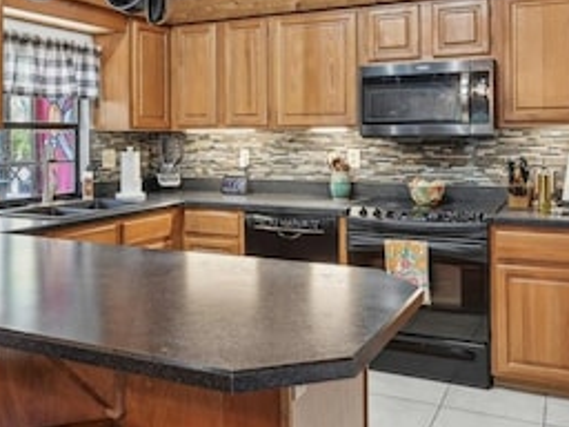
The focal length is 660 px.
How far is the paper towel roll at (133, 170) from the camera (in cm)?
466.0
